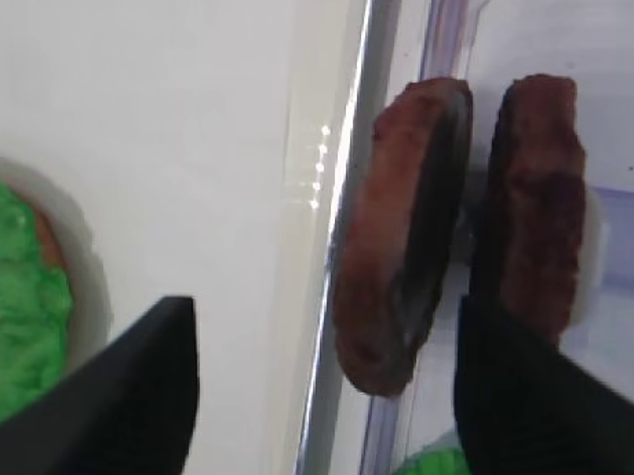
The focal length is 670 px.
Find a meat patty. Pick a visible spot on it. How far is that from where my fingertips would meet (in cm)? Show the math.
Where the fingertips would meet: at (326, 387), depth ≈ 11.9 cm
Meat patty: at (399, 236), depth ≈ 14.5 cm
Ahead = object depth − fingertip depth = 14.5 − 11.9 = 2.6 cm
Right of the fingertips ≈ 1.6 cm
Down from the fingertips ≈ -2.6 cm
Distance = √(ahead² + right² + down²) = √(2.6² + 1.6² + (-2.6)²) = 4.0 cm
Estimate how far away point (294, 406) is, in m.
0.248
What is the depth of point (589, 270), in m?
0.229
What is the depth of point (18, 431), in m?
0.075
